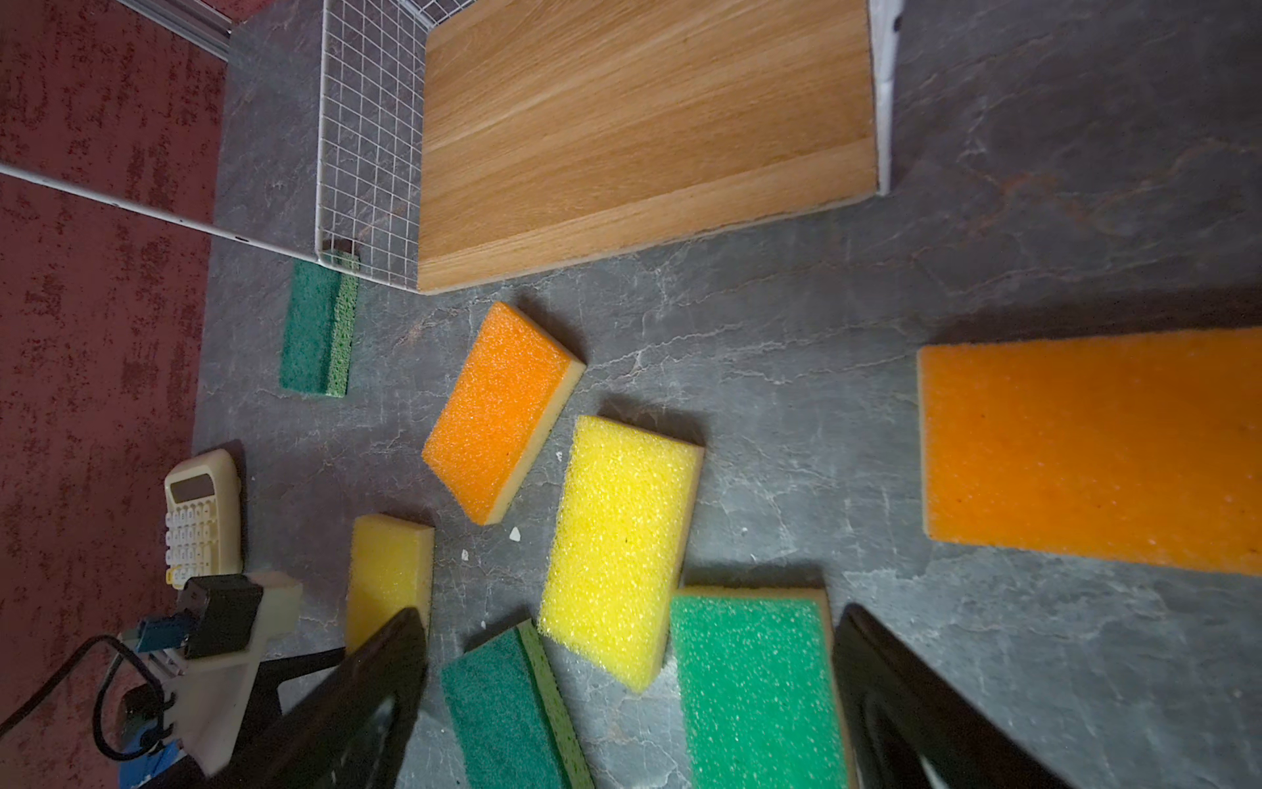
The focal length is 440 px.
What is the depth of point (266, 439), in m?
0.44
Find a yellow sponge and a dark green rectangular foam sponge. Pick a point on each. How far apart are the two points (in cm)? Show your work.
Yellow sponge: pixel (633, 472), depth ~ 22.3 cm
Dark green rectangular foam sponge: pixel (751, 639), depth ~ 19.3 cm
Gap across the image ~ 8.1 cm
Depth gap = 22.3 - 19.3 = 3.0 cm
Straight-line distance = sqrt(gap across the image**2 + depth gap**2) = sqrt(8.1**2 + 3.0**2) = 8.6 cm
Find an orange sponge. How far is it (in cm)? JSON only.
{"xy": [1093, 445], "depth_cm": 14.6}
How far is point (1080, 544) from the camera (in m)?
0.15
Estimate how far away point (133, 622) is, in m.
0.54
